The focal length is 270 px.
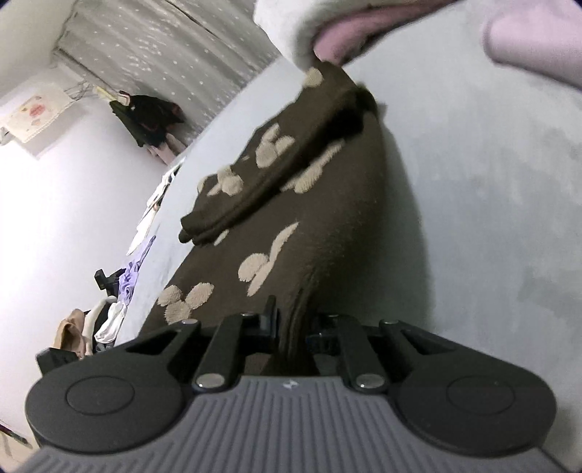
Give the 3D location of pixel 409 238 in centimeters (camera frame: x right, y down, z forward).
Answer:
(8.2, 0.0, 17.9)

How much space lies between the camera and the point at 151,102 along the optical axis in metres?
2.285

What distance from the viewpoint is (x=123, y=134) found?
238.9 centimetres

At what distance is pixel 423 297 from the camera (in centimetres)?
14.9

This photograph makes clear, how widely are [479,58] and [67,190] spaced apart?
265.0 cm

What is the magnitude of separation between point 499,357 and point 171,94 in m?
3.037

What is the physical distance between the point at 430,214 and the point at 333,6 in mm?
484

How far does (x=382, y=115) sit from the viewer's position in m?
0.281

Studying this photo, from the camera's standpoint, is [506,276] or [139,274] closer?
[506,276]

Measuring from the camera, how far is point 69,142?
1833 mm

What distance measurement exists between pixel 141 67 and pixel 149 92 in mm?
316

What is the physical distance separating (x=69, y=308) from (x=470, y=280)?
2188 millimetres

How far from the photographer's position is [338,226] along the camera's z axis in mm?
157

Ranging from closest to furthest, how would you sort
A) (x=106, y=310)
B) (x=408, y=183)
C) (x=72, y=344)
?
(x=408, y=183) → (x=72, y=344) → (x=106, y=310)

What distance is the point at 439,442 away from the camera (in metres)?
0.034

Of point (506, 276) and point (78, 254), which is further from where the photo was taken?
point (78, 254)

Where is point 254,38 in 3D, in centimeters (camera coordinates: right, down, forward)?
(-33.9, -176.1, 190.3)

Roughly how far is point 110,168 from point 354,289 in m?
2.769

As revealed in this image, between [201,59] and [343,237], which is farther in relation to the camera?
[201,59]

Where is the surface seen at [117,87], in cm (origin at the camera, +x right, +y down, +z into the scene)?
(-194.7, -167.1, 220.1)

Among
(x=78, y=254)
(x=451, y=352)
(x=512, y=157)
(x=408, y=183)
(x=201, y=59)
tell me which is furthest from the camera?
(x=201, y=59)

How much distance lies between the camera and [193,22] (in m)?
1.732

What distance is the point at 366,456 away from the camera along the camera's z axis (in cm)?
3.4
